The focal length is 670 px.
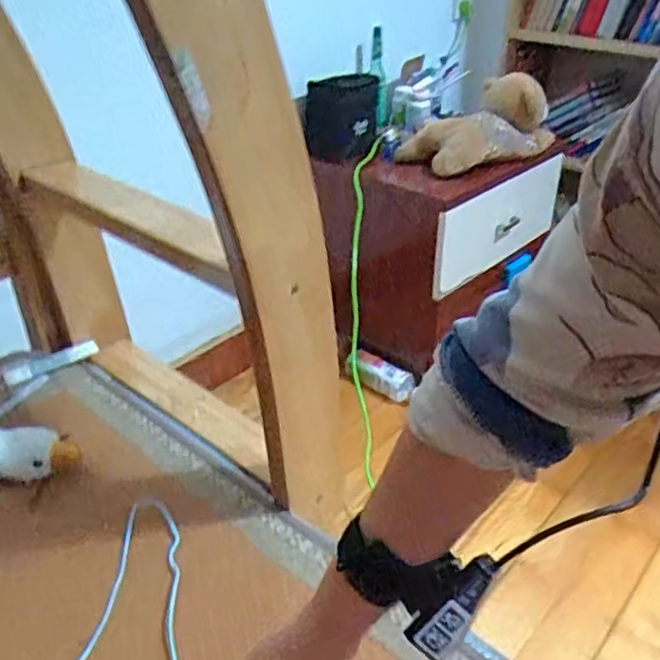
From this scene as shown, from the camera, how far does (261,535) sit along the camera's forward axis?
73.0 centimetres

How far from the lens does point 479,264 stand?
4.917 ft

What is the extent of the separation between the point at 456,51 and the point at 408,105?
0.298 metres

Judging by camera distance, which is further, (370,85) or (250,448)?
(370,85)

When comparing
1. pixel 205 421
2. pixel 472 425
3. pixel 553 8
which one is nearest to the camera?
pixel 472 425

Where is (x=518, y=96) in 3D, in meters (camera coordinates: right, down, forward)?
(0.398, -0.494, 1.427)

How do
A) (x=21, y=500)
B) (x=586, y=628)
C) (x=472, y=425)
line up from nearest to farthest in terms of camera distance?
(x=472, y=425), (x=21, y=500), (x=586, y=628)

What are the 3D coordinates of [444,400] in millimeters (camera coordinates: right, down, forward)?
(64, 40, 378)

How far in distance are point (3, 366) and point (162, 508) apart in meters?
0.405

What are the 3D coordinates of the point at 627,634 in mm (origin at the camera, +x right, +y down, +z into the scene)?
(468, 480, 1061)

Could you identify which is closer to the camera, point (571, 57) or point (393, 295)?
point (393, 295)

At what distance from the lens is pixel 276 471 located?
81.2 centimetres

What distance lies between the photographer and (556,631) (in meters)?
1.071

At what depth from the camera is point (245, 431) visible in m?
0.861

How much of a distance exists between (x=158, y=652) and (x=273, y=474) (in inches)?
9.40

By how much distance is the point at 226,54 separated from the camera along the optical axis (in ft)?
1.655

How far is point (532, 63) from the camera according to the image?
1.781 m

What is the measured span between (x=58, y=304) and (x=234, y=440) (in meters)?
0.358

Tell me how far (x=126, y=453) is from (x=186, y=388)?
5.85 inches

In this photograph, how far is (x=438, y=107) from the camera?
5.453 feet

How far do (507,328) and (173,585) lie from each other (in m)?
0.488

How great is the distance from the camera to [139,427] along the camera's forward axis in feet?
2.842

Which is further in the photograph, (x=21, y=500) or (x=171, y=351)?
(x=171, y=351)
